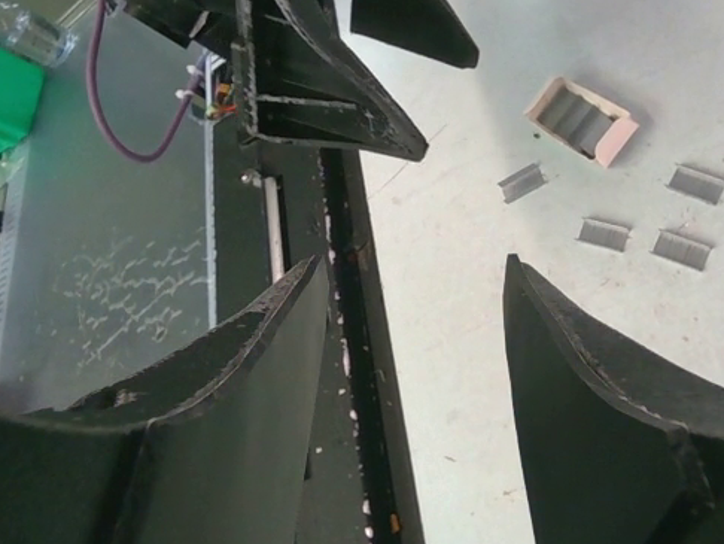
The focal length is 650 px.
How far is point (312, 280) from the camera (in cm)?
13.0
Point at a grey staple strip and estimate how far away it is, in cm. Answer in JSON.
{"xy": [680, 248], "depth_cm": 32.2}
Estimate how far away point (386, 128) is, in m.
0.294
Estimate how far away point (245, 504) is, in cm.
7.9
